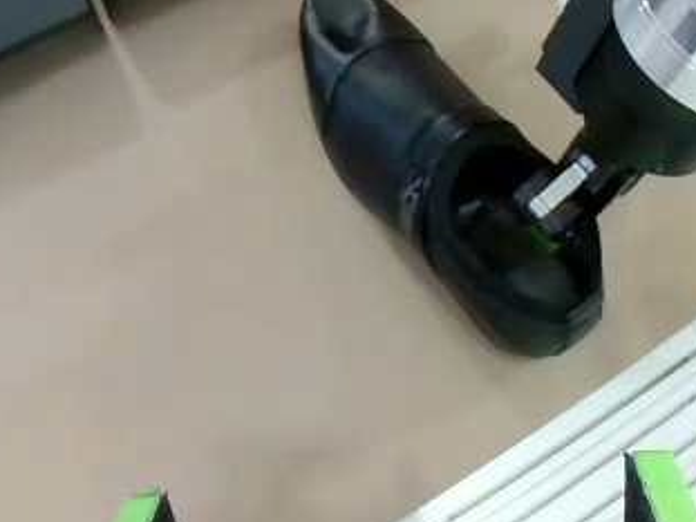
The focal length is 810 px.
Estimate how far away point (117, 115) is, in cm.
50.7
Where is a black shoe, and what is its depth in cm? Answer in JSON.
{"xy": [419, 148], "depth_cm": 44.3}
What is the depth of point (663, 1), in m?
0.283
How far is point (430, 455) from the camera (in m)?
0.485
